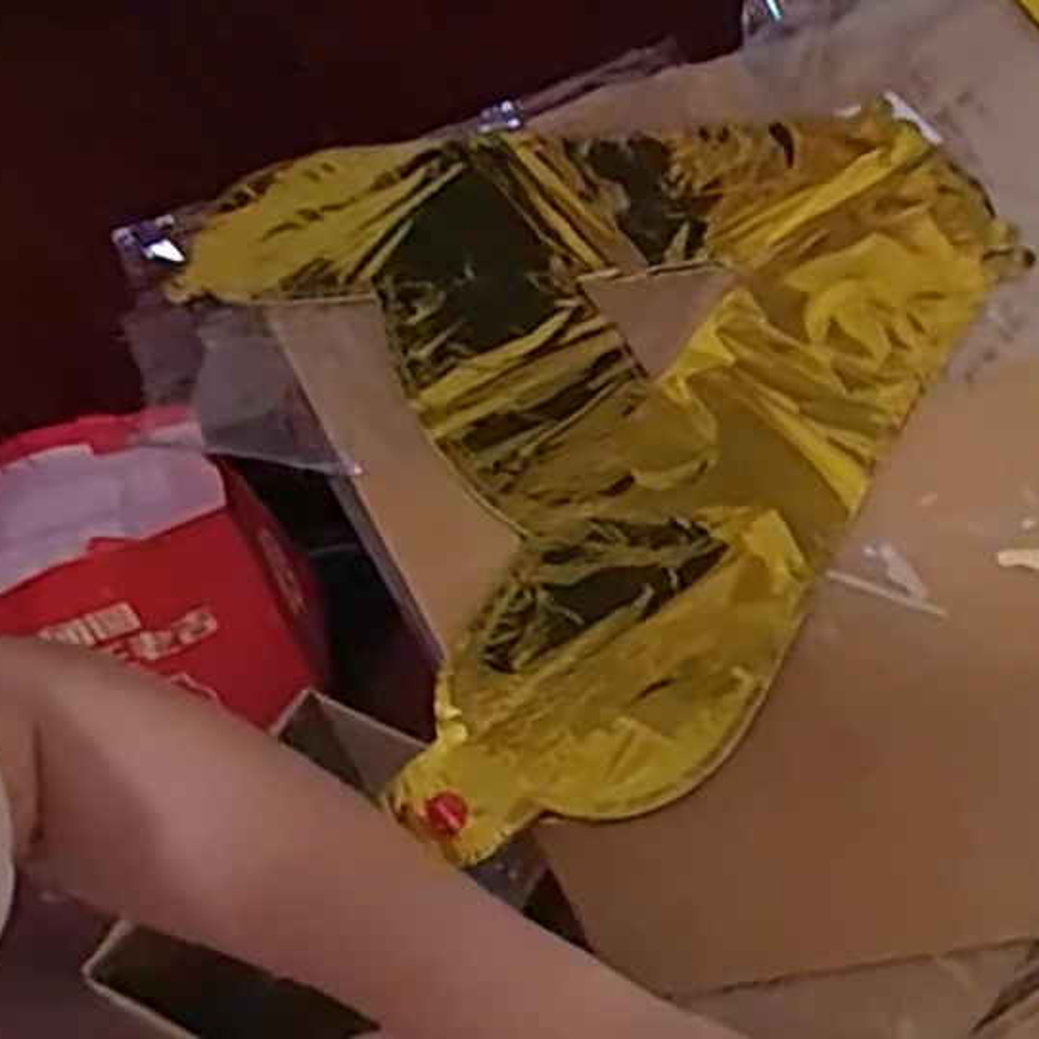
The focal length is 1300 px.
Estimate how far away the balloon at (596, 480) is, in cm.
57.3
